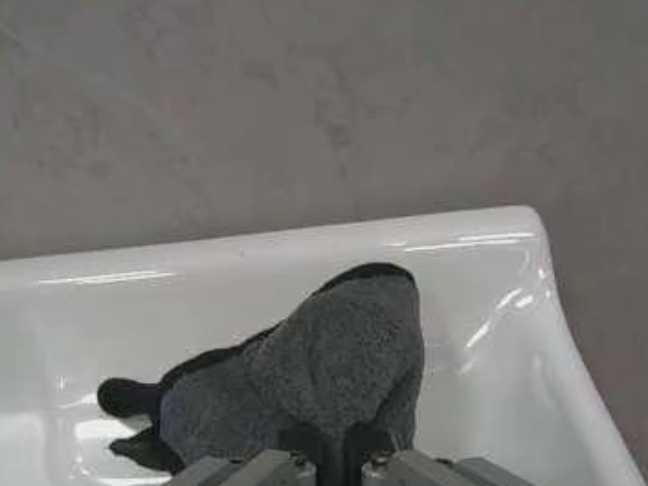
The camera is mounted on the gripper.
Query: How far off is the point at (x=87, y=54) from whoever took this picture?
Result: approx. 28 cm
Query: Say how far the point at (x=603, y=109) is from the point at (x=134, y=164).
Result: approx. 20 cm
Query: From the camera's point of view, is the point at (x=134, y=164) more than 20 cm away? (yes/no)
Result: yes
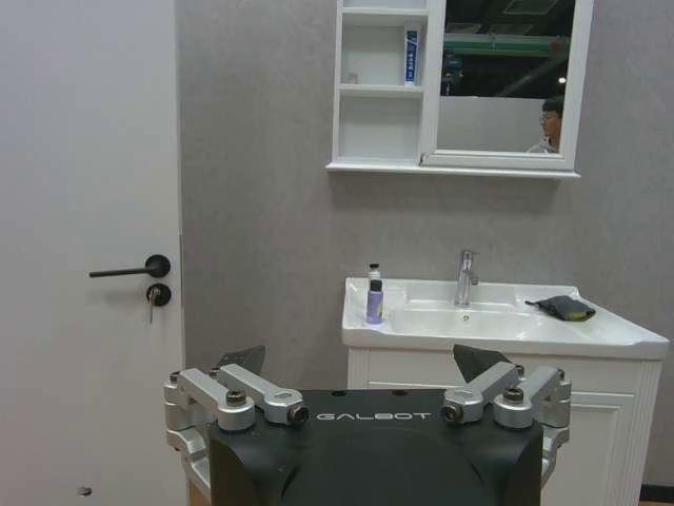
Query: How far off is the small purple bottle at (x=376, y=304) from whoever took this picture?
Result: approx. 116 cm
Query: Say how far the point at (x=86, y=203) is from the small purple bottle at (x=376, y=304).
Result: approx. 75 cm
Query: From the camera's point of view, is the point at (x=543, y=287) more than 100 cm away? (yes/no)
Result: yes
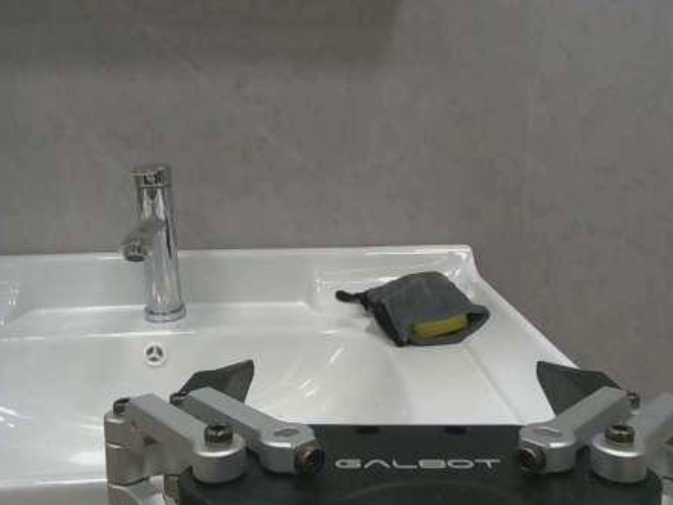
Query: How far off is the dark grey towel at (x=418, y=305) from whoever took this picture?
Result: approx. 66 cm
Query: Say how far the point at (x=429, y=352) is from the dark grey towel at (x=418, y=305).
Result: approx. 6 cm
Query: From the camera's point of view, is the point at (x=500, y=372) more than 30 cm away? (yes/no)
Result: yes
